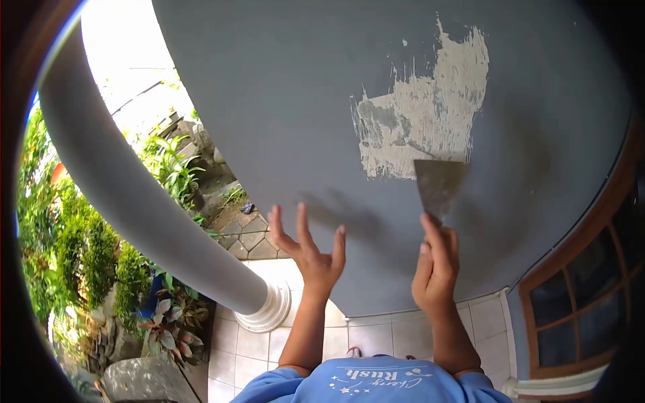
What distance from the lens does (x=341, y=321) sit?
1258mm

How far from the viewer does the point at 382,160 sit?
0.945 feet

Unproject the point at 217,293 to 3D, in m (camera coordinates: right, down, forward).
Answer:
(-0.695, 0.530, 1.032)

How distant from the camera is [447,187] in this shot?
0.786ft

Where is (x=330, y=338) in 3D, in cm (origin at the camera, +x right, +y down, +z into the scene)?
(-1.3, 89.8, 119.8)

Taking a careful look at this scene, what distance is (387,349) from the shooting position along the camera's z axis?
1058 millimetres

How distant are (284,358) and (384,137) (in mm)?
438

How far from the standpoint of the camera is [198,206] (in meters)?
2.102

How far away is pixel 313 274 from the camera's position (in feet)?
1.023

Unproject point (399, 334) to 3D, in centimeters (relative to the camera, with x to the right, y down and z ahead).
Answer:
(44.3, 84.6, 112.0)

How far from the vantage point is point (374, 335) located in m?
1.156

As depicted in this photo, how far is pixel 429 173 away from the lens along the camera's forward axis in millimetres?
240

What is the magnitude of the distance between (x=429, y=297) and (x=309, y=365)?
0.291 m

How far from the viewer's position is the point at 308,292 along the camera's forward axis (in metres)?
0.327

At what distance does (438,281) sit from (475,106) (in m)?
0.238

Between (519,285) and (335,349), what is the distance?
1284 millimetres
